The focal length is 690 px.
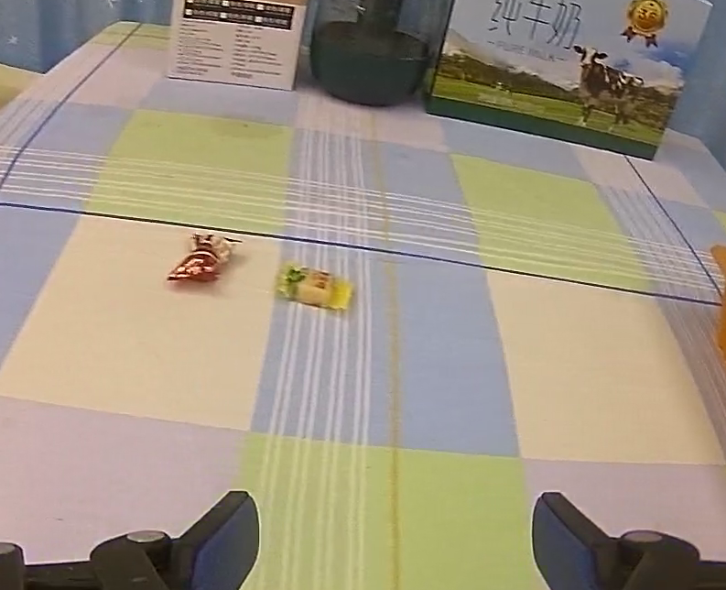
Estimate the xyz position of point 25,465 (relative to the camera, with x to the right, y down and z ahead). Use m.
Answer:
(-0.168, 0.082, 0.303)

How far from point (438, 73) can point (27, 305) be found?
1.548 ft

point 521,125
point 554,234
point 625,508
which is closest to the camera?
point 625,508

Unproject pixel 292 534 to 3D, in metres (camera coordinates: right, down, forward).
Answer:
(-0.034, 0.111, 0.305)

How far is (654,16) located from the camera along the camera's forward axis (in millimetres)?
636

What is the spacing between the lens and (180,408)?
0.35 meters

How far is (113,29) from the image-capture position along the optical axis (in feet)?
2.55

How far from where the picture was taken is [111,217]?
0.47 metres

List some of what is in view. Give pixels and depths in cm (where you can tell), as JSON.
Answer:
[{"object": "white product box", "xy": [242, 1], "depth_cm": 62.8}, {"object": "blue milk carton box", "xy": [568, 40], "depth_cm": 65.8}, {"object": "red-wrapped candy", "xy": [202, 260], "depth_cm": 42.7}, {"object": "dark glass jar", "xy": [376, 26]}]

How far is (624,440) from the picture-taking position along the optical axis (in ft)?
1.28

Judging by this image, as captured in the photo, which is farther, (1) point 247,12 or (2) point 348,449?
(1) point 247,12

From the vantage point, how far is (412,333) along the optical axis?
0.43 metres

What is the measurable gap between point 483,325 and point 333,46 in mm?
364

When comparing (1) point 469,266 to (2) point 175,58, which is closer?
(1) point 469,266

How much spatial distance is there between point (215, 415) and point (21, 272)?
175mm

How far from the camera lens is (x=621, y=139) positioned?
28.54 inches

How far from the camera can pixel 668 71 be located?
26.58 inches

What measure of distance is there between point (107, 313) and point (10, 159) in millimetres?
211
